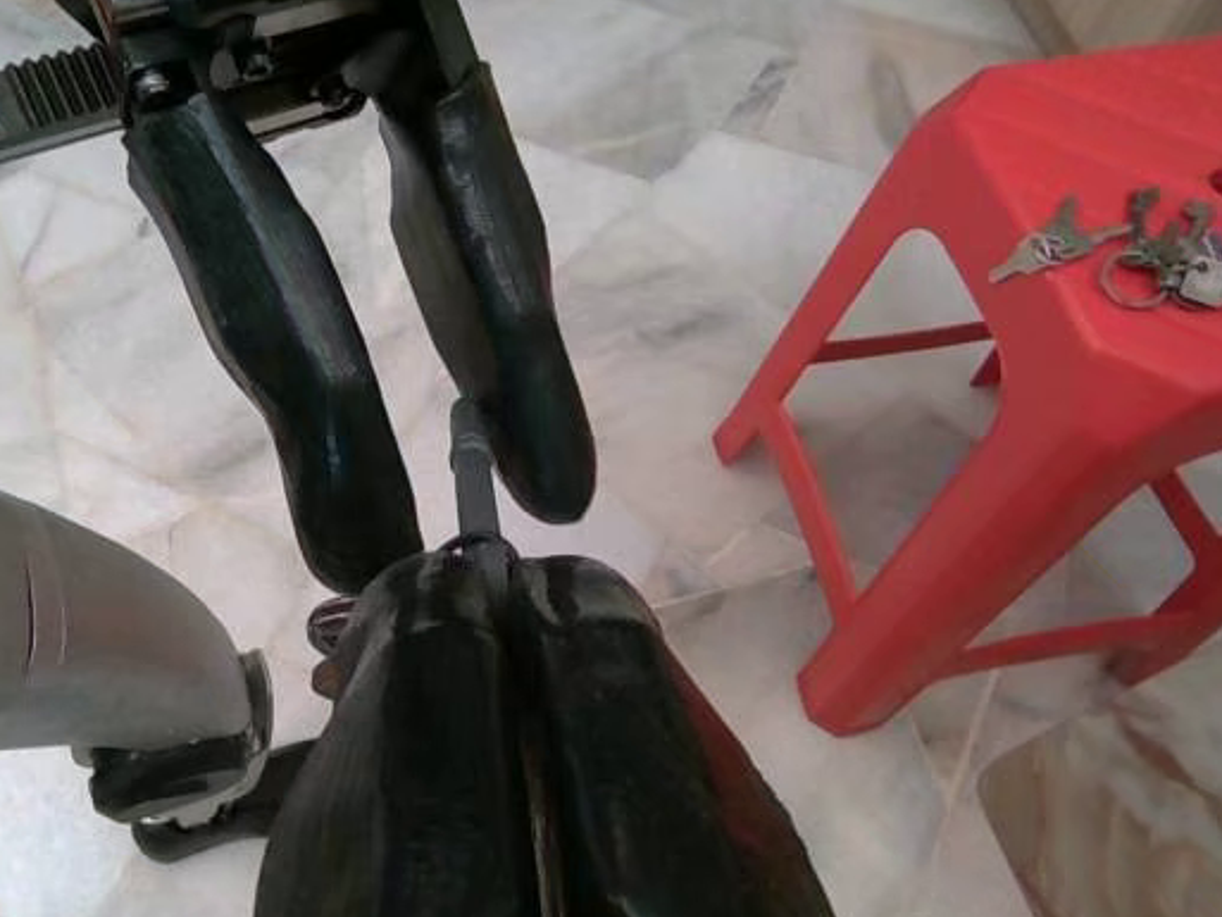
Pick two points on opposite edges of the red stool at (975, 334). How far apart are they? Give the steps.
True size ≈ 43.7 cm
Edge pixels: (975, 77), (975, 670)
Size in the image = 670 - 77 = 593 px
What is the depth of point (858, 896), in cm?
79.2
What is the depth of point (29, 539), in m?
0.321
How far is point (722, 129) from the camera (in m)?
1.191
